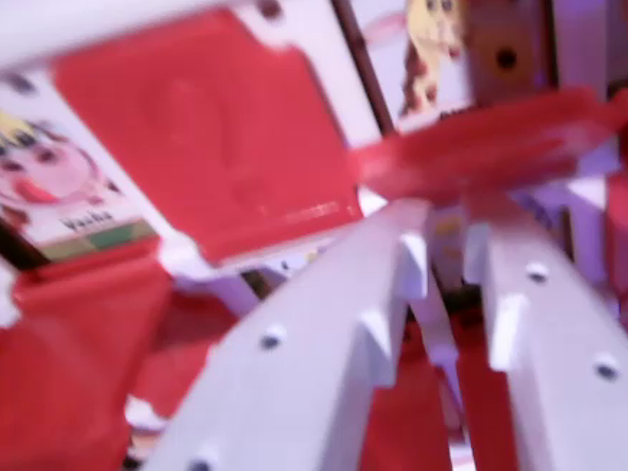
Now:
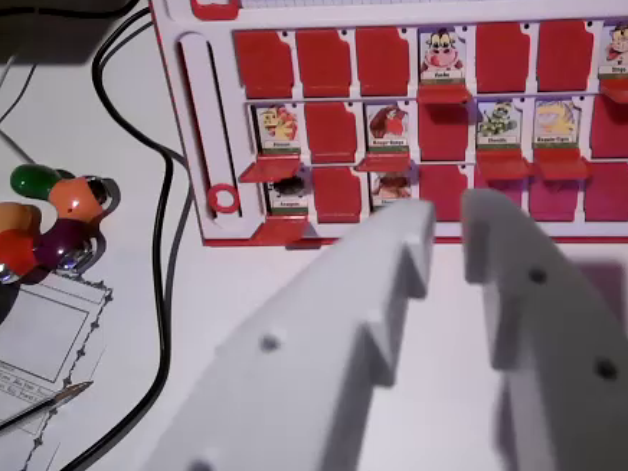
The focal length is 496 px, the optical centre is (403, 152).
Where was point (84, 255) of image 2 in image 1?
out of view
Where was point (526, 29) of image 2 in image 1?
[274, 26]
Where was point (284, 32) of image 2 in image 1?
out of view
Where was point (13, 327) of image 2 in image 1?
out of view
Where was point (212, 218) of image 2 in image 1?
out of view
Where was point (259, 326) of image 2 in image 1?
on the gripper
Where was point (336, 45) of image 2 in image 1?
out of view
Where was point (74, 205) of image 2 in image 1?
out of view
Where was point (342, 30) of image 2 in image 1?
out of view
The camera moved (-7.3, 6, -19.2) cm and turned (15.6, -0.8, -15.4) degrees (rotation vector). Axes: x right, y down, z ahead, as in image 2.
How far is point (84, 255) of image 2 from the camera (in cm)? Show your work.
In image 1: out of view, so can't triangulate
Depth by eye ≈ 31.0 cm
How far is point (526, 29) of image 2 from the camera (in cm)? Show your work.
In image 1: (274, 26)
Lens distortion: small
Corrected for the turn = (274, 26) rotated by (-15.6, 0.8, 15.4) degrees = (305, 135)
Shift in x = 305 - 526 = -221 px
Pixels from centre = 305 - 403 = -98 px
Depth = (focal length * move right - pixels from centre * move ahead) / shift = (496 * (-7.3) - (-98) * (-19.2)) / (-221) = (-3620.8 - 1881.6) / (-221) = -5502.4 / (-221) = 24.9 cm
